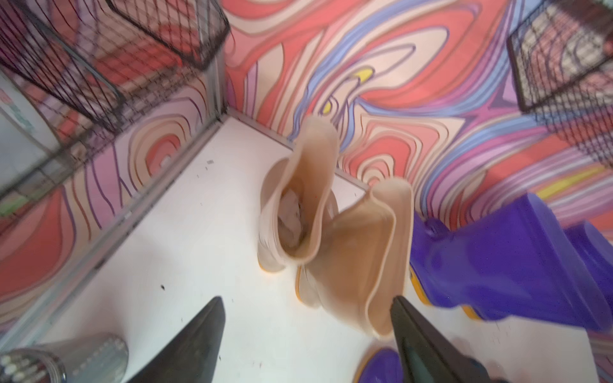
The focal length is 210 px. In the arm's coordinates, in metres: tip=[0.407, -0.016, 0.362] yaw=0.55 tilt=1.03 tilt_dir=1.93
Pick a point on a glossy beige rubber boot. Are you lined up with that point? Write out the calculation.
Glossy beige rubber boot: at (369, 275)
Going straight down, the gripper lands at: (246, 319)
Error right in the picture ~ 0.095 m
Error up in the picture ~ 0.032 m
Picture right, in the arm's axes = (cos(yaw), sin(yaw)) = (cos(0.55), sin(0.55)) = (0.853, 0.523)
Picture up, in the arm's axes = (-sin(yaw), cos(yaw)) = (-0.523, 0.853)
Move = error right * picture right + error up * picture up = 0.095 * (0.853, 0.523) + 0.032 * (-0.523, 0.853) = (0.064, 0.077) m
Goal = tip + move = (0.407, -0.016) + (0.064, 0.077) = (0.471, 0.061) m
Distance to move = sqrt(0.064**2 + 0.077**2) = 0.100 m
Lined up (within 0.02 m)? 0.100 >= 0.02, so no
